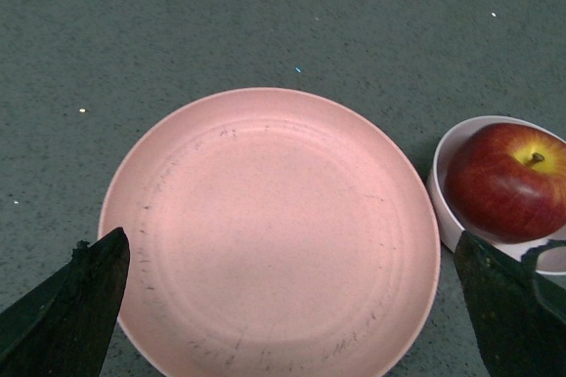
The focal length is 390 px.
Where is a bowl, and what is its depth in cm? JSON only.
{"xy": [551, 262], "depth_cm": 25.2}
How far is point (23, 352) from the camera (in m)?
0.062
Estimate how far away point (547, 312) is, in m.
0.072
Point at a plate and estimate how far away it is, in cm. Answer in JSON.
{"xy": [278, 220], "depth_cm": 28.3}
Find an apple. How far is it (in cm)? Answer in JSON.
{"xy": [505, 172], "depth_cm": 23.7}
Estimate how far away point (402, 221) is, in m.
0.277
